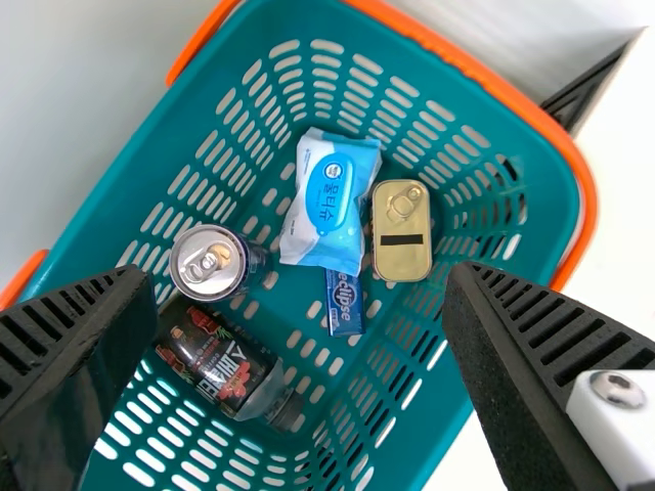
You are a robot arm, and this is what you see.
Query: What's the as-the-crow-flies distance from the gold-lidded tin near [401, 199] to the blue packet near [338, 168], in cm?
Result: 7.0 cm
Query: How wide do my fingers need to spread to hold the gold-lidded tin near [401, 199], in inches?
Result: 2.2 in
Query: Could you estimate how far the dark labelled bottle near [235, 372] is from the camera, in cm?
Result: 35.9 cm
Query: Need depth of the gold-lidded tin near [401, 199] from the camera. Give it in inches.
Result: 15.6 in
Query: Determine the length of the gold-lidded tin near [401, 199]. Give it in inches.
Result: 4.0 in
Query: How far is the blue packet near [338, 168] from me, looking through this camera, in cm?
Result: 39.0 cm
